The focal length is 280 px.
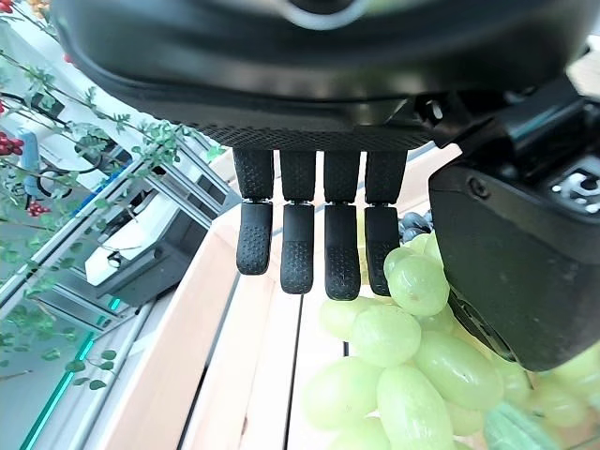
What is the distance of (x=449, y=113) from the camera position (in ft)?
0.193

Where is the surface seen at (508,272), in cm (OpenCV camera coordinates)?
(4.5, 0.9, 6.5)

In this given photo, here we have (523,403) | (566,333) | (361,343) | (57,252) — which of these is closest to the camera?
(566,333)

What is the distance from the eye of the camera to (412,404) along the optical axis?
3.25 inches

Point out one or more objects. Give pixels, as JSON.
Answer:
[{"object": "green grapes", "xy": [412, 367]}]

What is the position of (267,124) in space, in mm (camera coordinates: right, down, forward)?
(-10, -25, 63)

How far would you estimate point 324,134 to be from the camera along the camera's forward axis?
0.078 metres

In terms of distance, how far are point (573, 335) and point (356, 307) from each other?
0.268 ft

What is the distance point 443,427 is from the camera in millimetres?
82

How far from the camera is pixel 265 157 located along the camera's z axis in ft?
0.384

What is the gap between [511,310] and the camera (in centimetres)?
7.1

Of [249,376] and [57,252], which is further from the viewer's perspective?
[57,252]

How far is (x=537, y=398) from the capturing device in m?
0.123

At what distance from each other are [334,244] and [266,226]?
0.031 metres

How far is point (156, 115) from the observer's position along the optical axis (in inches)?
2.45

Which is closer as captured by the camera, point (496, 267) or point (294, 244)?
point (496, 267)

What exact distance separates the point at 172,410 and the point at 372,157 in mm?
297

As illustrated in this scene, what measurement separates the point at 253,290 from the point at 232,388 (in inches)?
5.06
